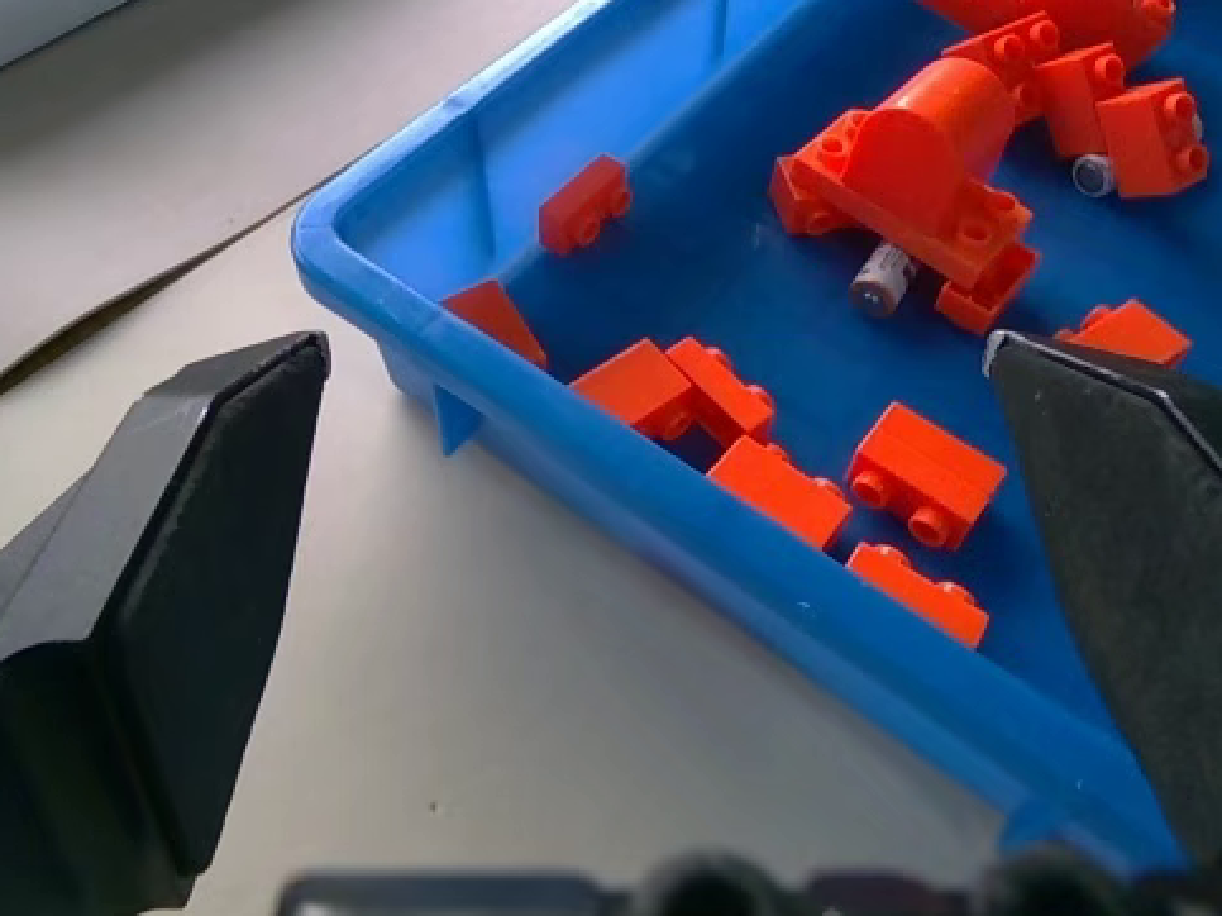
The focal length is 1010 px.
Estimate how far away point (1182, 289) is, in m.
0.28
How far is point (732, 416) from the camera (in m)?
0.23
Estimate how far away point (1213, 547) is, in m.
0.07
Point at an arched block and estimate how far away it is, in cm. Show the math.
Location: (924, 158)
Edge pixels: (878, 203), (990, 69)
Apparent span = √((990 − 878)² + (203 − 69)²) = 175 px
True span ≈ 4.3 cm
Distance from the camera = focal length × true span / apparent span = 1010 × 4.3 / 175 = 24.8 cm
